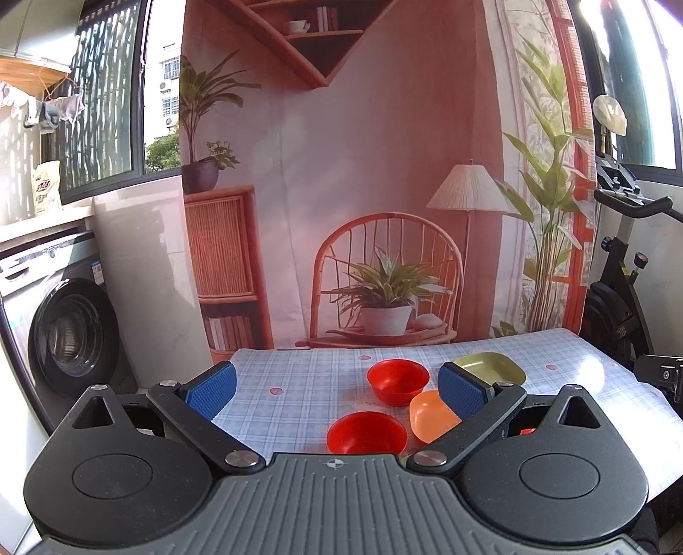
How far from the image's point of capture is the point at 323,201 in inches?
30.12

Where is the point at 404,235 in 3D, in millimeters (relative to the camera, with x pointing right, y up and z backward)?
(175, 135, -791)

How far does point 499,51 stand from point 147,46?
151.4 centimetres

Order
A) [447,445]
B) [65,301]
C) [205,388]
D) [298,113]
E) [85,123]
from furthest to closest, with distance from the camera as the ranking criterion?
[85,123] → [65,301] → [298,113] → [205,388] → [447,445]

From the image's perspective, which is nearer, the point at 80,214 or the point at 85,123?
the point at 80,214

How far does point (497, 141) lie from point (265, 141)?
60.2 cm

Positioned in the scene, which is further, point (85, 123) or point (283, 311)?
point (85, 123)

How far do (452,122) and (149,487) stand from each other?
859mm

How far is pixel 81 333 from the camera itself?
108.5 centimetres

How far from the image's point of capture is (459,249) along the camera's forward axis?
0.805m

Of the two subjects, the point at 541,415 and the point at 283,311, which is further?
the point at 283,311

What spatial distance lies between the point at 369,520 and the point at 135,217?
1.441 metres

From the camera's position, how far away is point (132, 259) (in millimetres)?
1200

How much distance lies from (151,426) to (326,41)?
2.811ft

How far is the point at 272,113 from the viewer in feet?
2.267

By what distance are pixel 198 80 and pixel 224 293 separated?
1.956 feet

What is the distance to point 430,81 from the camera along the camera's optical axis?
65.6 cm

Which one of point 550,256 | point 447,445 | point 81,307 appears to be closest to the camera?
point 447,445

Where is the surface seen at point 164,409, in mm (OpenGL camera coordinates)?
(-48, -34, -77)

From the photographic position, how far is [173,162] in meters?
1.245

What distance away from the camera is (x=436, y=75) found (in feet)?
2.134

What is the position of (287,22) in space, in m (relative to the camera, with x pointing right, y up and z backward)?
(-0.125, 0.687, -0.605)

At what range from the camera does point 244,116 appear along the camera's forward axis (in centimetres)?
69.2
